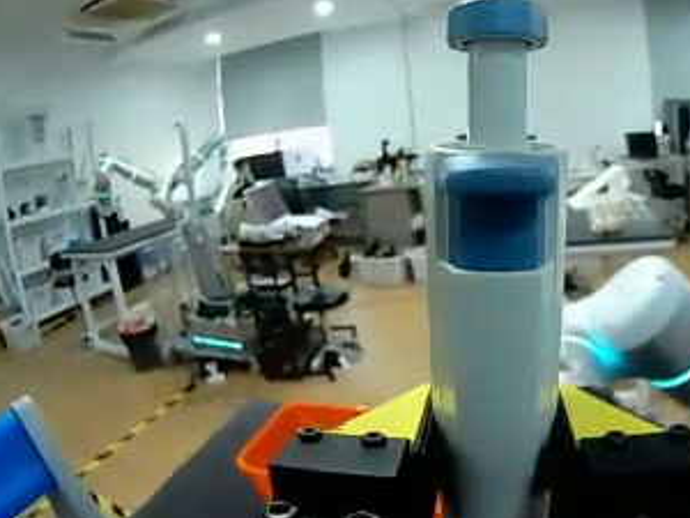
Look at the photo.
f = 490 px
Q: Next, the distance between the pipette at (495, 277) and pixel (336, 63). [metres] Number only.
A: 5.78
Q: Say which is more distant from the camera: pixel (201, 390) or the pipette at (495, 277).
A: pixel (201, 390)
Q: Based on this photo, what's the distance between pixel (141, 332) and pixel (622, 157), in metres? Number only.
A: 4.35
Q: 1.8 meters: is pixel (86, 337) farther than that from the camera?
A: yes
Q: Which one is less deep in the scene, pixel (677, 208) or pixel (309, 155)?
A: pixel (677, 208)
